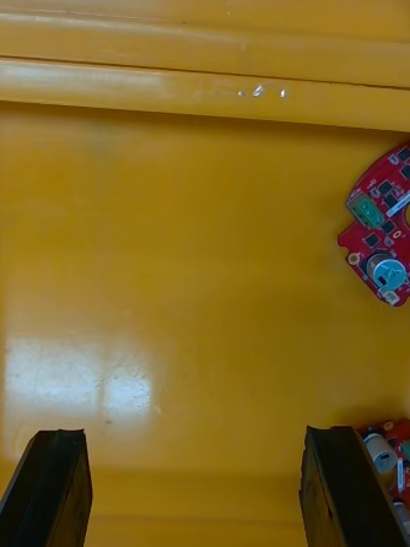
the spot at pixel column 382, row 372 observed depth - 12 in
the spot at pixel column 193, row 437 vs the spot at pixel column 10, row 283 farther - the spot at pixel column 193, row 437
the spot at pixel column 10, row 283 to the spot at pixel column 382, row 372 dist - 9 in
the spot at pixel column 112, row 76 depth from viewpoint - 6 in
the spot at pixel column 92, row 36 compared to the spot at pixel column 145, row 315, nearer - the spot at pixel column 92, row 36
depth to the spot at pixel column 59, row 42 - 6 in
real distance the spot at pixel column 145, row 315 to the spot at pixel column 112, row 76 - 6 in
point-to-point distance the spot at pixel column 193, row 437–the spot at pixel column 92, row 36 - 9 in
